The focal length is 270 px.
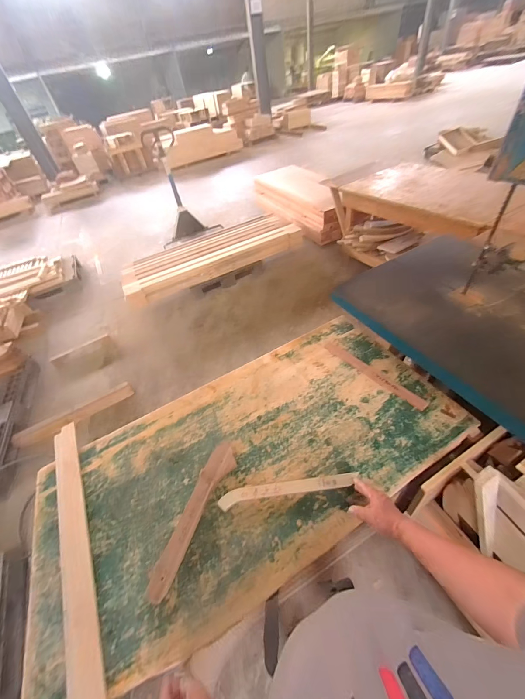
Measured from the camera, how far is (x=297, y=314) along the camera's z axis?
262.4 centimetres

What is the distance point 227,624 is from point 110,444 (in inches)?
24.36

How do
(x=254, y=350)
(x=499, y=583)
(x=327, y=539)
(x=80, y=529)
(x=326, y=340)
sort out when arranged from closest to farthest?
1. (x=499, y=583)
2. (x=327, y=539)
3. (x=80, y=529)
4. (x=326, y=340)
5. (x=254, y=350)

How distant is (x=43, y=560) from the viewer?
71.2cm

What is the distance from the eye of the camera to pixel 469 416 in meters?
0.82

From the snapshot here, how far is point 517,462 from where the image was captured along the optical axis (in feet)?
2.42

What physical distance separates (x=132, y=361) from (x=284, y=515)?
2.05 metres

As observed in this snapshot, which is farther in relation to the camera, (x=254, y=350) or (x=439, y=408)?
(x=254, y=350)

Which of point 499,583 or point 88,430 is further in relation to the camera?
point 88,430

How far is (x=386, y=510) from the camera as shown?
58.8 cm

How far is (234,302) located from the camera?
9.348 ft

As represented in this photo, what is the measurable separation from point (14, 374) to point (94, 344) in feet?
1.98

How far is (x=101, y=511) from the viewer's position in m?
0.78

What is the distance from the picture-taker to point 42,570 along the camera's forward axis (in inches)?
27.60

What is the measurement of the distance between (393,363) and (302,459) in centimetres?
49.0

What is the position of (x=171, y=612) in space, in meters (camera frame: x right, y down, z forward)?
(-0.202, 0.582, 0.605)

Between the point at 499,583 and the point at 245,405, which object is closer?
the point at 499,583

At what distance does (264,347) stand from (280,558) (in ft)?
5.85

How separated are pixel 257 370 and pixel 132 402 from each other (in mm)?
1394

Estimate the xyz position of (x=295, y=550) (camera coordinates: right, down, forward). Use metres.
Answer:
(0.079, 0.474, 0.642)

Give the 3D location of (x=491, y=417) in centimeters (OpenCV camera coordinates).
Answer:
(62.0, 18.5, 74.0)

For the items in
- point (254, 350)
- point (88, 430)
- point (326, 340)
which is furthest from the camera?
point (254, 350)

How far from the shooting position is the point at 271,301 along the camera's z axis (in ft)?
9.11
